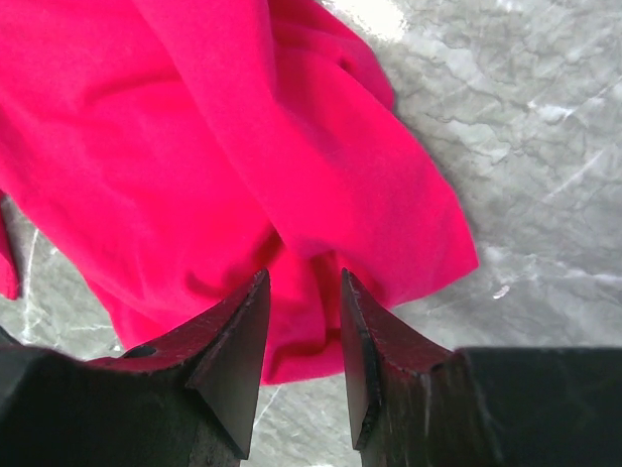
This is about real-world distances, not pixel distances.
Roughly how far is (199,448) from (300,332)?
0.334ft

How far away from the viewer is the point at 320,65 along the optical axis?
15.4 cm

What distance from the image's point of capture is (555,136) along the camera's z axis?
0.538 ft

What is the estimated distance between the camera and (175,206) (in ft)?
0.663

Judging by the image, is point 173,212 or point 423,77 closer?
point 423,77

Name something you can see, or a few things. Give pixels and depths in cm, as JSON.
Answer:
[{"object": "t-shirt", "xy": [190, 142], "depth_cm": 20.4}]

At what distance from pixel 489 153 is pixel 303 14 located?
4.07 inches

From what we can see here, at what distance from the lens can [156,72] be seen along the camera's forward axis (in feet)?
0.684

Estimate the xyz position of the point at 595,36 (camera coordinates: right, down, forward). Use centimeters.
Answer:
(11.1, -7.7, 15.0)

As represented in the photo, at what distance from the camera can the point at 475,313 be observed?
0.645ft

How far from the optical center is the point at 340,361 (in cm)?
18.4

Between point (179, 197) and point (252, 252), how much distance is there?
0.063 m

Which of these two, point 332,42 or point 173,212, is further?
point 173,212

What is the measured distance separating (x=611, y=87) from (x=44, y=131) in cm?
29.0

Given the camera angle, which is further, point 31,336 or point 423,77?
point 31,336

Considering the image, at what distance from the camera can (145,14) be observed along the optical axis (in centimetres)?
16.1

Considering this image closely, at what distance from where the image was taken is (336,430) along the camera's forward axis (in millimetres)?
246

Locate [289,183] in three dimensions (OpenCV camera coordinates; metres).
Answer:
(-0.008, -0.019, 0.146)
